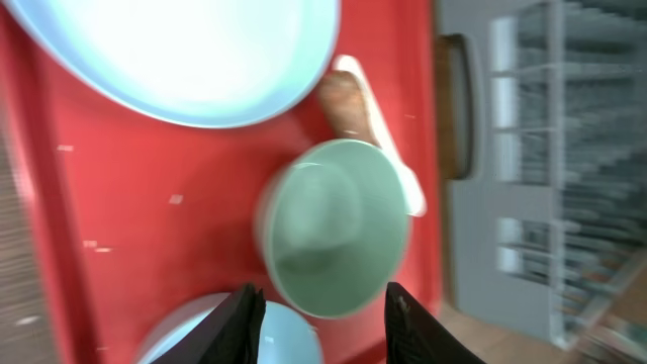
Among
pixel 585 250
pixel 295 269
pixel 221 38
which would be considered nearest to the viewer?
pixel 221 38

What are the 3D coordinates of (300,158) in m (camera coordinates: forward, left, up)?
(0.247, 0.017, 0.019)

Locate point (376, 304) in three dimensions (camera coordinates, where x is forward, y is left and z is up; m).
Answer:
(0.305, -0.049, -0.113)

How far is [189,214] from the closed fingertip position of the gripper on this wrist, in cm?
13.8

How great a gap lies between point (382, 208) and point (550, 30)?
0.200 meters

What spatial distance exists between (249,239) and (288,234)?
0.100ft

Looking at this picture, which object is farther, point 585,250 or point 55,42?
point 585,250

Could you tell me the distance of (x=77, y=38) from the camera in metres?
0.164

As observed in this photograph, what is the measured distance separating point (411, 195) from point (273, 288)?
5.91 inches

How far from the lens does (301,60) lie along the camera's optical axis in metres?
0.232

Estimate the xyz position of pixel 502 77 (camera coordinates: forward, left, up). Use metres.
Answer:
(0.302, -0.166, 0.098)

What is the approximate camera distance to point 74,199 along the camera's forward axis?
0.171 metres

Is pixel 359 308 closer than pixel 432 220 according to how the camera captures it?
Yes

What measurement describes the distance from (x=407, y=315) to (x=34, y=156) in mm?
181

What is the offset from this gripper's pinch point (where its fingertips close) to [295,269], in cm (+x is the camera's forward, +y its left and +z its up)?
(15.3, 2.0, -3.2)

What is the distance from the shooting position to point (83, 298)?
0.175m

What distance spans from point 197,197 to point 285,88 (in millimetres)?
93

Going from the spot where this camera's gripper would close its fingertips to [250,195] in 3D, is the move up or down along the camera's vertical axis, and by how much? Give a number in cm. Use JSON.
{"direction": "up", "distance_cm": 2.5}

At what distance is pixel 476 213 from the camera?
13.58 inches

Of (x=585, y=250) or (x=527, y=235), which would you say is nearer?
(x=527, y=235)

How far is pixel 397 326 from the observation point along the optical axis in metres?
0.078

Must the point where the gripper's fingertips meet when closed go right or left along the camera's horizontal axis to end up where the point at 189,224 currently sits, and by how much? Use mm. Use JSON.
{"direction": "left", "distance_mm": 83}

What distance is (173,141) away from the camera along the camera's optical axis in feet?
0.645

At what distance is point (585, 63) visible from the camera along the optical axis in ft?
1.493

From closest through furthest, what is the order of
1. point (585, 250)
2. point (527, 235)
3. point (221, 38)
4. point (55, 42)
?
point (55, 42) → point (221, 38) → point (527, 235) → point (585, 250)

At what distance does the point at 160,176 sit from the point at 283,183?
73 millimetres

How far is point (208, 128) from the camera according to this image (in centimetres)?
20.8
